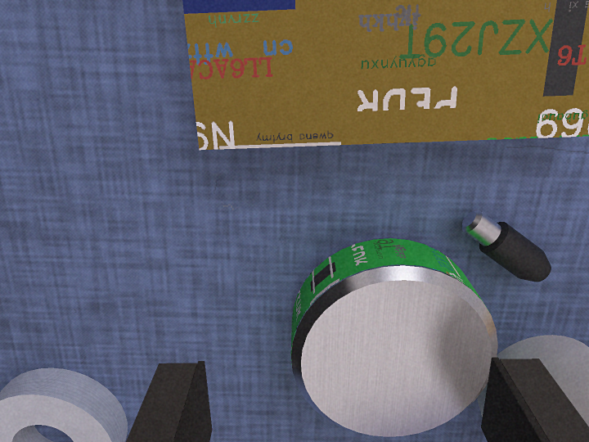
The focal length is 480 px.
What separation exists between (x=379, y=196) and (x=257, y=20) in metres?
0.088

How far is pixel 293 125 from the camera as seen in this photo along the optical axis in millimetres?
172

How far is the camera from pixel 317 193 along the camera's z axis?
20.7 cm

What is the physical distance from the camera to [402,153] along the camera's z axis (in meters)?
0.200

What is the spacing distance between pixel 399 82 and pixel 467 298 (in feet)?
0.281

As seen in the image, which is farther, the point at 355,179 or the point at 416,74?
the point at 355,179

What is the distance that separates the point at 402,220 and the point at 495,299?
0.061 metres

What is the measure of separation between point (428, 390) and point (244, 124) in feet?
0.430

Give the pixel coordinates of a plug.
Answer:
(507, 247)

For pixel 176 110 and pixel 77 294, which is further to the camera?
pixel 77 294

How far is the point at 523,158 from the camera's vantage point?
0.201 metres

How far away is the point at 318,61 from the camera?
0.164 meters

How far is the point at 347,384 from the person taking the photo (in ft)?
0.657

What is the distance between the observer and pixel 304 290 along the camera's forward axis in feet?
0.687

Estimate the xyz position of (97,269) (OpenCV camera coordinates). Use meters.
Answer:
(-0.090, 0.022, 0.221)

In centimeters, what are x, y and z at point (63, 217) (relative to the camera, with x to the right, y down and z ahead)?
(-10.1, -0.2, 21.2)

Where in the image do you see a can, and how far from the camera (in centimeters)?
(390, 338), 19.2 centimeters

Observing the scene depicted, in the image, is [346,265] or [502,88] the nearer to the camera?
[502,88]

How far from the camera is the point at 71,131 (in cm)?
19.8
